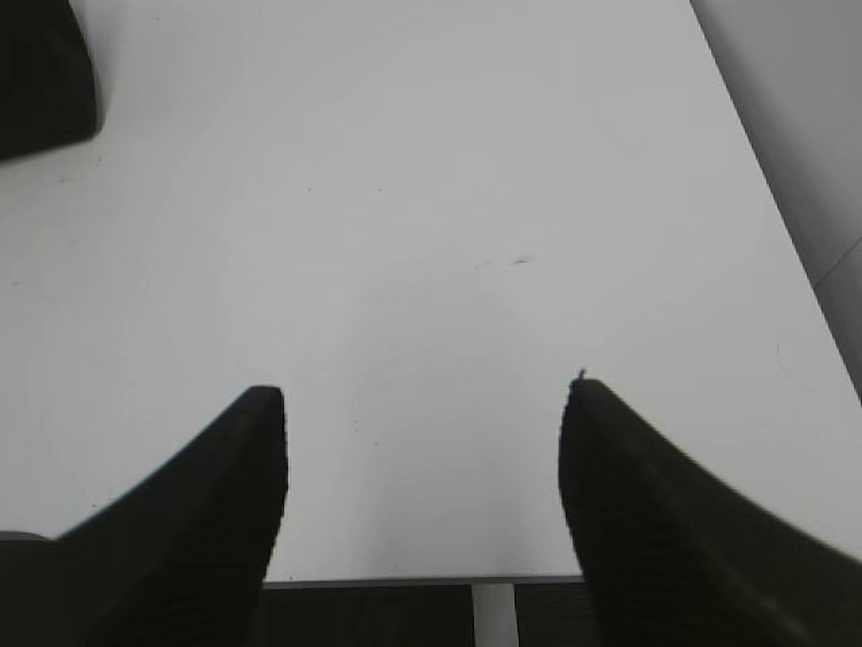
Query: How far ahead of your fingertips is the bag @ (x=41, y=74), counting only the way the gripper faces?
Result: 328 mm
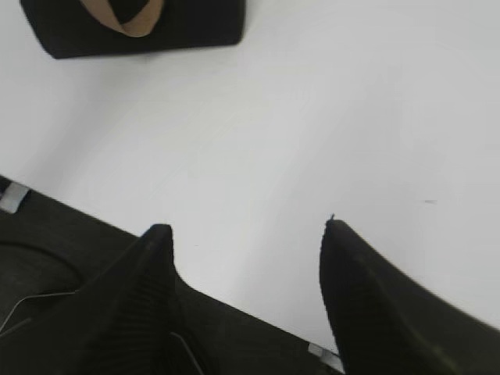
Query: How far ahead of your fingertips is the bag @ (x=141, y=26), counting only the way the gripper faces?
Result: 367 mm
